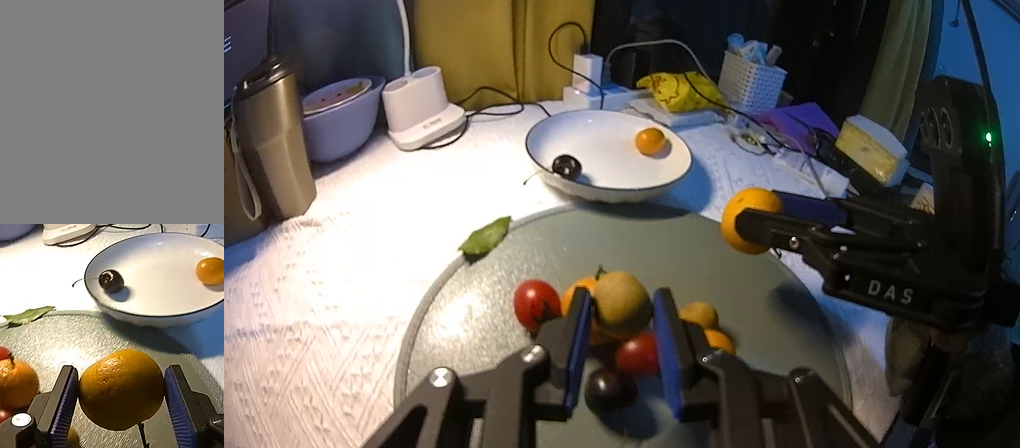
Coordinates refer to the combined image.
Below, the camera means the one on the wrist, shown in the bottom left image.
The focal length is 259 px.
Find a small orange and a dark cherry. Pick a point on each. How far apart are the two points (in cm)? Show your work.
Small orange: at (212, 270), depth ≈ 26.7 cm
Dark cherry: at (111, 280), depth ≈ 28.1 cm
Difference in the image plane ≈ 11.1 cm
Depth difference = 28.1 - 26.7 = 1.4 cm
Total distance = sqrt(difference in the image plane^2 + depth difference^2) = sqrt(11.1^2 + 1.4^2) = 11.2 cm
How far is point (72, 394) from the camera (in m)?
0.105
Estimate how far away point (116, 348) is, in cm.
23.3
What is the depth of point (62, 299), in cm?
31.0
